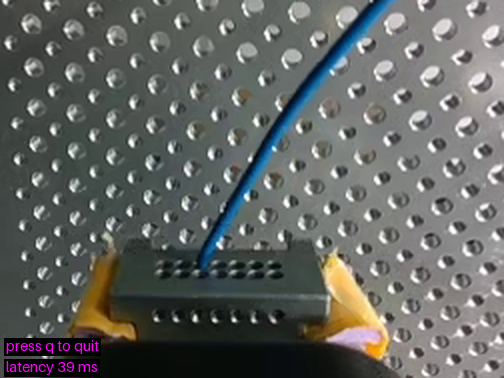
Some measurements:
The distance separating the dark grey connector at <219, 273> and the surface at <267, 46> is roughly 169 millimetres.
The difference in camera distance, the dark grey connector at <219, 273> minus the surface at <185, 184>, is -184 millimetres.
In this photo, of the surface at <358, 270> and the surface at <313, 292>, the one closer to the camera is the surface at <313, 292>.
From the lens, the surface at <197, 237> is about 316 millimetres away.
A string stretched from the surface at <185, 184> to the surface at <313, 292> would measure 196 millimetres.
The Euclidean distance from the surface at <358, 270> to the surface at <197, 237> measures 86 millimetres.
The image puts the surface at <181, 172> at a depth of 299 millimetres.
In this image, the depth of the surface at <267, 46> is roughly 267 millimetres.
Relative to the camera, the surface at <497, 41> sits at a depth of 260 millimetres.
